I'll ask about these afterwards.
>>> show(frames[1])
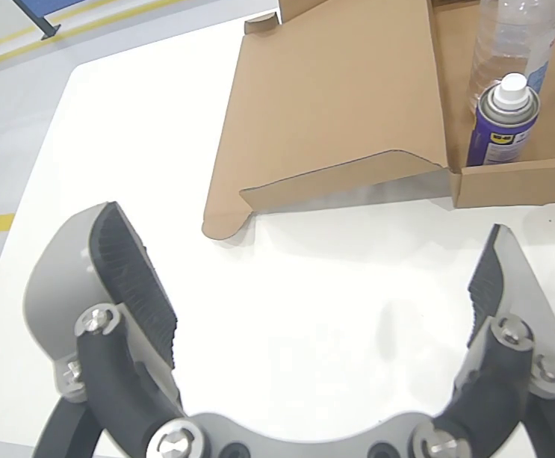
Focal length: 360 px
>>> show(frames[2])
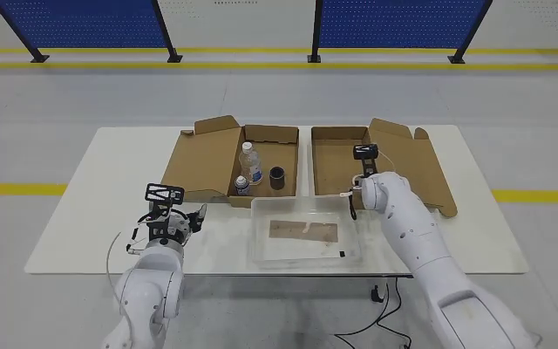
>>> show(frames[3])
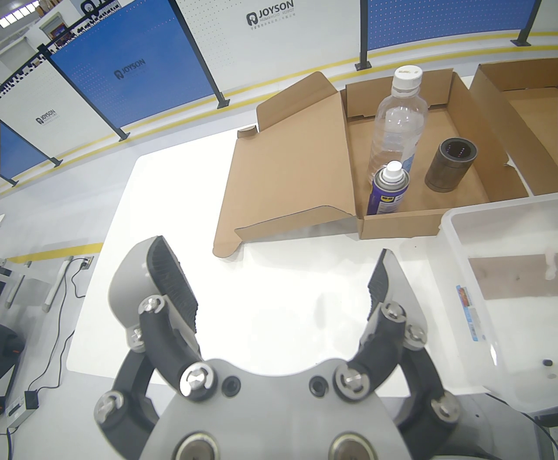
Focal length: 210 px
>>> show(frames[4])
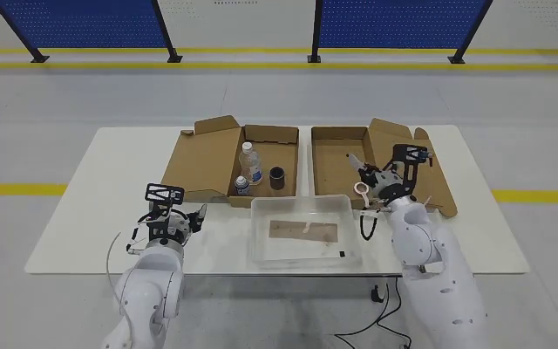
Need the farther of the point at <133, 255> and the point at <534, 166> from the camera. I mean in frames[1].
the point at <534, 166>

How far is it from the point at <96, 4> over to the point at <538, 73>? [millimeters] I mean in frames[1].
about 3163 mm

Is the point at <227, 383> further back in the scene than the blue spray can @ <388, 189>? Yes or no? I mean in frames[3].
no

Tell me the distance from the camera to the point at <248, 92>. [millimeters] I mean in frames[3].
about 2217 mm

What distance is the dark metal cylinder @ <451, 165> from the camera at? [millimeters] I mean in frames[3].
about 287 mm

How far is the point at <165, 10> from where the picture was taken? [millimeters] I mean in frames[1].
about 2292 mm

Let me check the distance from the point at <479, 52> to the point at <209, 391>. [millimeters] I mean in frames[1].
about 391 mm

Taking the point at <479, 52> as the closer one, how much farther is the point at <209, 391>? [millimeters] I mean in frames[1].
about 61 mm

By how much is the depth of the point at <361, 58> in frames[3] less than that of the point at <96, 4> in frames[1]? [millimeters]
733 mm

